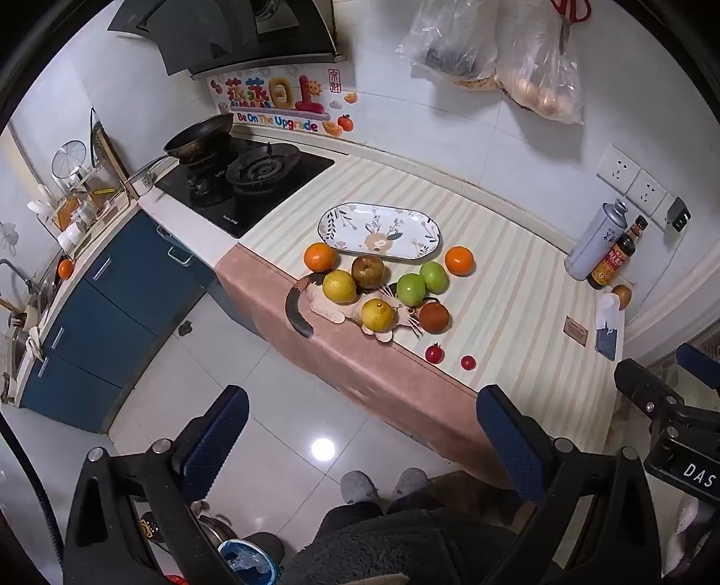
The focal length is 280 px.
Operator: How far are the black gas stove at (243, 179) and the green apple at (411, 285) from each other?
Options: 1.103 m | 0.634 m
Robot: 0.634 m
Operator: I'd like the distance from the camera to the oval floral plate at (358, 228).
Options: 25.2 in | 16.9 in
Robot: 25.2 in
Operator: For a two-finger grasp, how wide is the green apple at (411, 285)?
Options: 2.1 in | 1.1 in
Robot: 2.1 in
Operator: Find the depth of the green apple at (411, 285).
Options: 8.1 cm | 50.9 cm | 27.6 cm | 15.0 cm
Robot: 50.9 cm
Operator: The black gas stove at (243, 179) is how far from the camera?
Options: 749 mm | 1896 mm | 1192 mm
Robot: 749 mm
